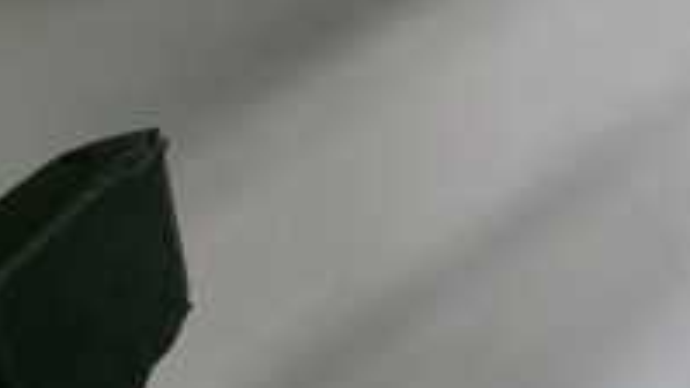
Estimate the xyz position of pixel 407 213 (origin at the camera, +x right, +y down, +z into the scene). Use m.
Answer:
(0.015, 0.005, 0.178)

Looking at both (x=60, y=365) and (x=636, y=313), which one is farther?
(x=636, y=313)

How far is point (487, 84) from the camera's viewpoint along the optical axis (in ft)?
0.622

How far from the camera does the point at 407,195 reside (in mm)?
180

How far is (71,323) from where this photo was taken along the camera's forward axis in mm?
79

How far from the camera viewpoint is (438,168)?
182 mm

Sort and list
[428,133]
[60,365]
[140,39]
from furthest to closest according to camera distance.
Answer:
[140,39]
[428,133]
[60,365]

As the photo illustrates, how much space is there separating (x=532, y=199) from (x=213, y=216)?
0.249 ft

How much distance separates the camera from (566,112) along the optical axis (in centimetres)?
18.3

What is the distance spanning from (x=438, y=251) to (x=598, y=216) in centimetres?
3.9

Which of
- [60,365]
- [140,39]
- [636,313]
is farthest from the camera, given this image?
[140,39]

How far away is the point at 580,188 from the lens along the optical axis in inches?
6.88

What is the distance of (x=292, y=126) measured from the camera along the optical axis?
0.192 metres

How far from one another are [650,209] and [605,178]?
13 millimetres

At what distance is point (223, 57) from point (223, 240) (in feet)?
0.165

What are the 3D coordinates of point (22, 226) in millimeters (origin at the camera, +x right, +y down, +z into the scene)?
(-31, 3, 79)

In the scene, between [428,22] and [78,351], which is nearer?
[78,351]

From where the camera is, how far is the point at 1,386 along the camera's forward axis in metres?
0.071

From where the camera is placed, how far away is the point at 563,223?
0.172m

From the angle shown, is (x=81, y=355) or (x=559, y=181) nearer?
(x=81, y=355)

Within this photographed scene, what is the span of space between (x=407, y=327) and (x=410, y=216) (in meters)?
0.027

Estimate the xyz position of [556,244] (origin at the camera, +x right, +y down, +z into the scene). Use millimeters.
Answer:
(49, 12, 170)

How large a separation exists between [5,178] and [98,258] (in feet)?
0.408
